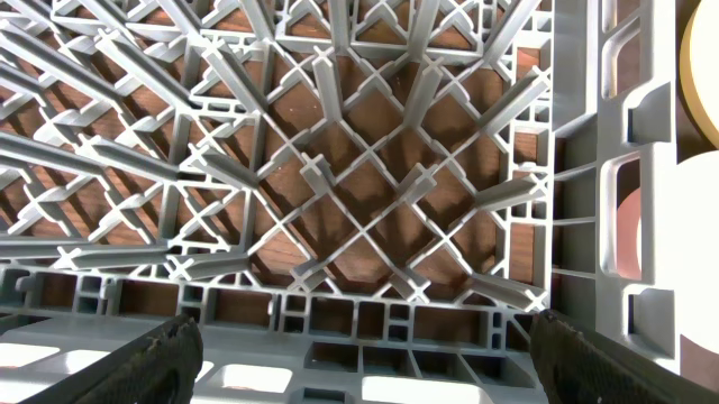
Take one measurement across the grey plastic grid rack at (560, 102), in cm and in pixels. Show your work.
True span ≈ 36.2 cm
Edge pixels: (27, 201), (658, 201)
Span in the image = 658 − 27 = 631 px
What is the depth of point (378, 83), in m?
0.253
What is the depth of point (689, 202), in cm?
24.5
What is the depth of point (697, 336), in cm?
23.6
